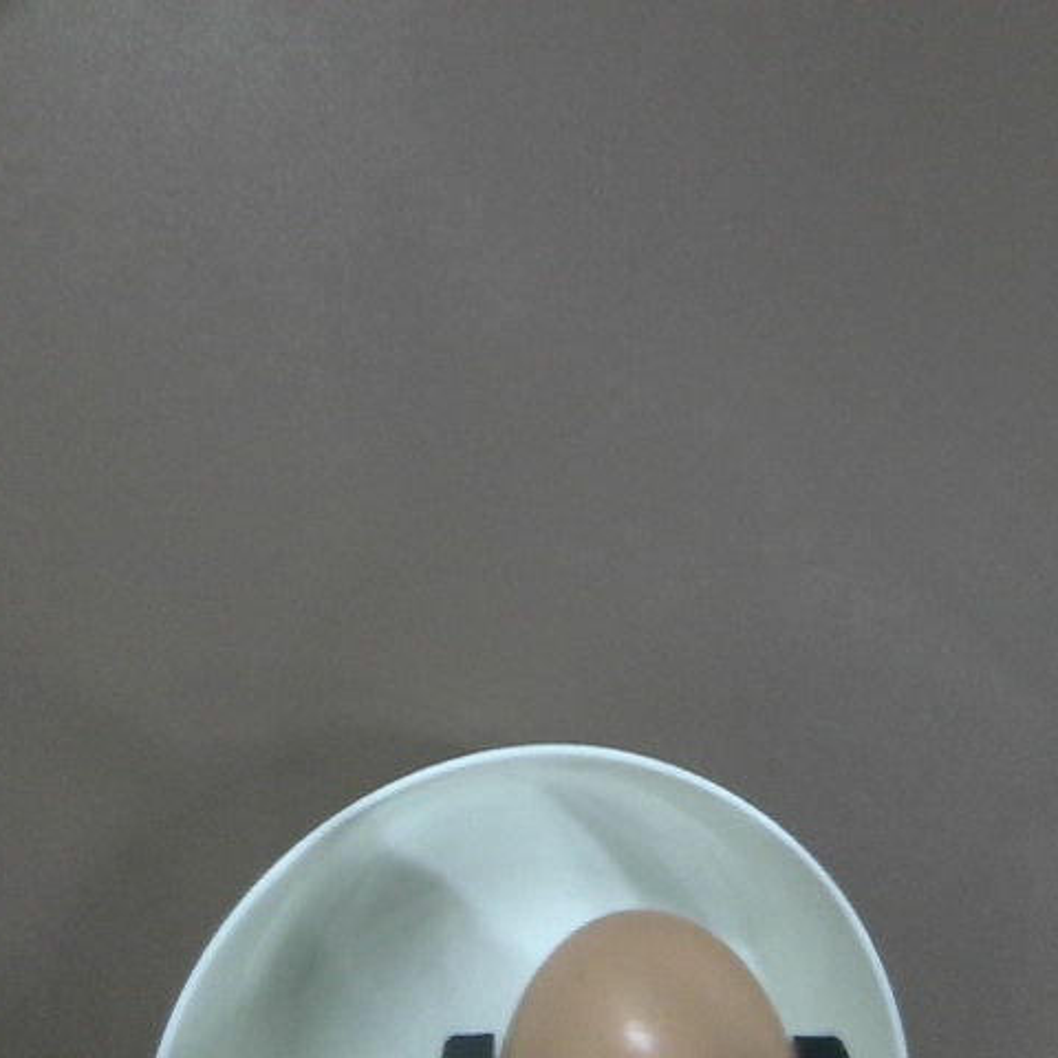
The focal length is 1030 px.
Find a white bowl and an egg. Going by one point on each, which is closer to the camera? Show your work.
White bowl: pixel (397, 935), depth ≈ 19.4 cm
Egg: pixel (642, 981), depth ≈ 14.0 cm
Comparison: 14.0 < 19.4
Closer: egg
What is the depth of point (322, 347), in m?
0.204
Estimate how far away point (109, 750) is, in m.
0.192
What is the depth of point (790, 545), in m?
0.218
